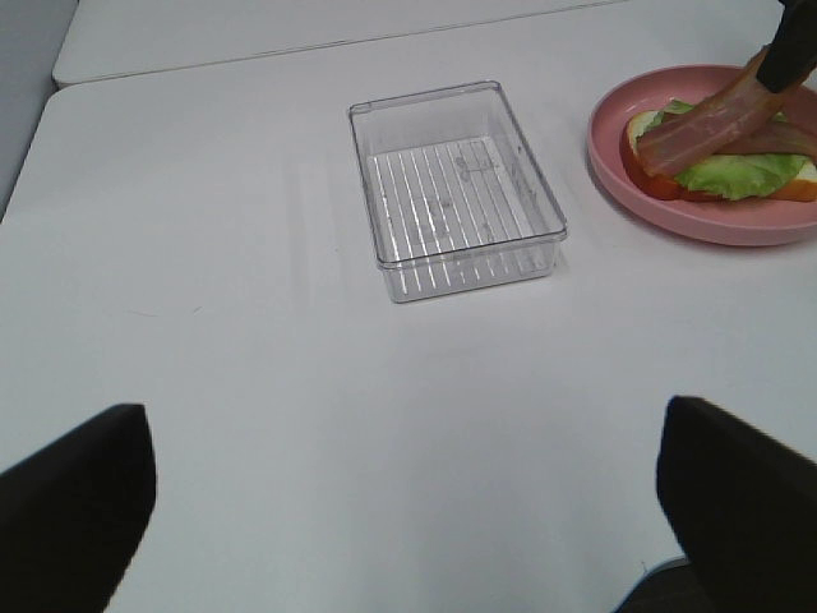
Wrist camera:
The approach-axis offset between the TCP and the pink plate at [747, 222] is 13.9 inches.
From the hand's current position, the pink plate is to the right.
